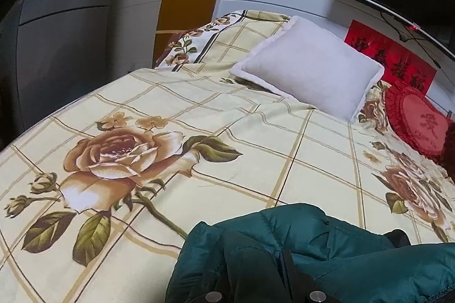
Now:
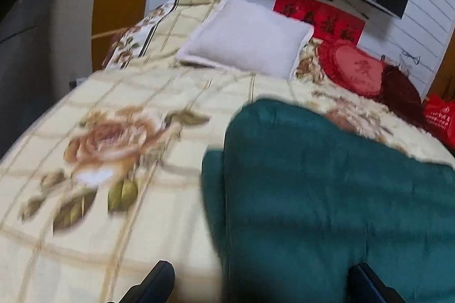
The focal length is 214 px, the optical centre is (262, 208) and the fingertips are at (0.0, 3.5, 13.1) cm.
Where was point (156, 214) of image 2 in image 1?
[117, 283]
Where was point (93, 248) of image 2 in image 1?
[45, 290]
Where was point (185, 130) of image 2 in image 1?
[200, 165]
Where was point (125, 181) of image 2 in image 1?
[102, 219]
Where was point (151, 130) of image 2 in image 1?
[163, 155]
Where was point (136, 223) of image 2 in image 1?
[91, 285]
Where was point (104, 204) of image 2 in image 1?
[72, 240]
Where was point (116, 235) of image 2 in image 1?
[68, 289]
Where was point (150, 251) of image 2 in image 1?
out of view
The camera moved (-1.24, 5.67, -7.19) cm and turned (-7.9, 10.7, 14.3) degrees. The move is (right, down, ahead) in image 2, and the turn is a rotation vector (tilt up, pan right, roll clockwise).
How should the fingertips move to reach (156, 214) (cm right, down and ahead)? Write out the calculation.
Same point in image 1: (117, 283)
Lens distortion: too large to triangulate
Depth by eye ≈ 17.7 cm
Right of the camera ≈ -9.6 cm
Down from the camera ≈ 0.6 cm
From the fingertips = (right, down, depth) - fingertips = (-9.6, 0.6, 17.7) - (0.0, 3.5, 13.1) = (-9.6, -2.9, 4.6) cm
Between the fingers? no
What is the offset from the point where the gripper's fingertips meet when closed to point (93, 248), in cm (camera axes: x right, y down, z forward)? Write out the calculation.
Same point in image 1: (45, 290)
Lens distortion: too large to triangulate
Depth by eye ≈ 13.9 cm
Right of the camera ≈ -14.5 cm
Down from the camera ≈ 3.5 cm
From the fingertips = (right, down, depth) - fingertips = (-14.5, 3.5, 13.9) - (0.0, 3.5, 13.1) = (-14.5, 0.0, 0.8) cm
Between the fingers? no
